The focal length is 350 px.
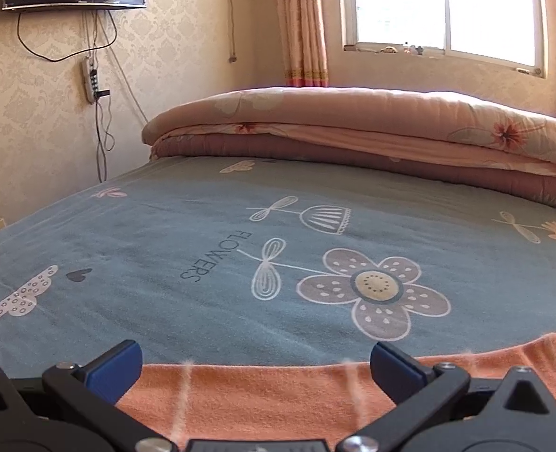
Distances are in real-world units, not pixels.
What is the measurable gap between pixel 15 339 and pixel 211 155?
798mm

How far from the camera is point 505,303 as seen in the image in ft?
1.147

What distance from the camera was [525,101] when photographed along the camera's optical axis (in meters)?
1.764

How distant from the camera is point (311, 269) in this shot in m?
0.436

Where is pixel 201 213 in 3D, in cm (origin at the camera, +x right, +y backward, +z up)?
(-13.2, -60.1, 2.2)

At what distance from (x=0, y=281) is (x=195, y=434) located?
423 mm

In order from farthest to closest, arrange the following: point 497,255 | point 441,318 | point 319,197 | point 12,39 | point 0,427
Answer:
point 12,39, point 319,197, point 497,255, point 441,318, point 0,427

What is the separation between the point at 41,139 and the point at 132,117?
1.678 feet

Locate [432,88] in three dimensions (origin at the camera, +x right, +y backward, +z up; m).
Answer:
(1.022, -2.040, 0.920)

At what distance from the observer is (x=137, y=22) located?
57.31 inches

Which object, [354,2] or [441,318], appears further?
[354,2]

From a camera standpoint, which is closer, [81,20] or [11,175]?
[11,175]

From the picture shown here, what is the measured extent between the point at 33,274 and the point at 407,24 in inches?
99.45

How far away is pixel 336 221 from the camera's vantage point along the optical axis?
549mm

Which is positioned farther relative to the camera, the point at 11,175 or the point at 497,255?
the point at 11,175

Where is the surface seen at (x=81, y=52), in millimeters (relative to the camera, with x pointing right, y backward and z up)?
(-828, -1219, 782)

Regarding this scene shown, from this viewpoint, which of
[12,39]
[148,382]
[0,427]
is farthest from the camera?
[12,39]

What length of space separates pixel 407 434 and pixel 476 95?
95.49 inches

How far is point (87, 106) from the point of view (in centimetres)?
131.5

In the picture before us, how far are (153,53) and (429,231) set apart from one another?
5.472 feet

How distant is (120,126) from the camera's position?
1509mm

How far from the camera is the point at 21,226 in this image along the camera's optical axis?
0.604m

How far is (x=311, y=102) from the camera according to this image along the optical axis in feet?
2.765
